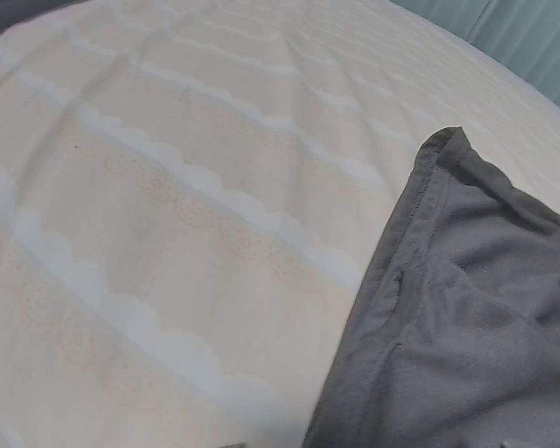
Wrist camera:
Operator: The surface at (306, 442) or the surface at (431, 104): which one is nearer the camera? Use a full sentence.
Robot: Between the surface at (306, 442) and the surface at (431, 104), the one closer to the camera is the surface at (306, 442).
Operator: Give the depth of the surface at (180, 334) relative to the camera. Give it in centimetres. Use a full sentence.
Robot: Looking through the camera, the surface at (180, 334) is about 11 centimeters away.
Operator: Along the viewing direction, how far away is the surface at (209, 292)? Give it in centimetres. Use a full sentence.
Robot: In this image, the depth of the surface at (209, 292) is roughly 12 centimeters.
